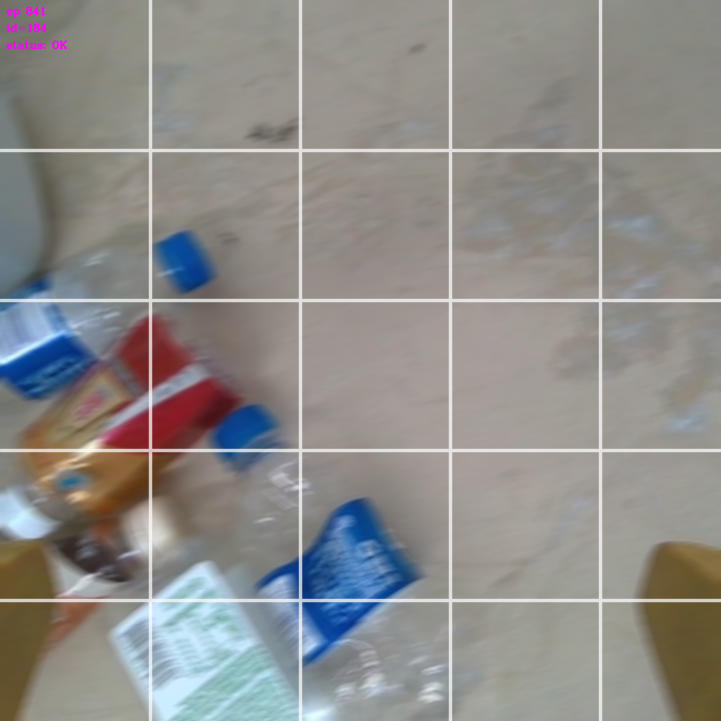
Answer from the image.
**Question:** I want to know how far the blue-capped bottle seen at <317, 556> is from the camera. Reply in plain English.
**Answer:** The estimated depth of the blue-capped bottle seen at <317, 556> from the camera is 25.2 cm.

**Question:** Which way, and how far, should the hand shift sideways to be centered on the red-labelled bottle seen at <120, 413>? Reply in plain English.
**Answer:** The side offset from the fingertips to the red-labelled bottle seen at <120, 413> works out to 10.2 cm to the left.

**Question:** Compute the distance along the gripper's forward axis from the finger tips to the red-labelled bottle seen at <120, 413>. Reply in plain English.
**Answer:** Only counting the approach direction, the red-labelled bottle seen at <120, 413> is forward of the fingertip plane by 15.4 cm.

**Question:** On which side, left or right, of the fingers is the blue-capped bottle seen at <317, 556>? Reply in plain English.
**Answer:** To reach the blue-capped bottle seen at <317, 556>, the hand has to go left.

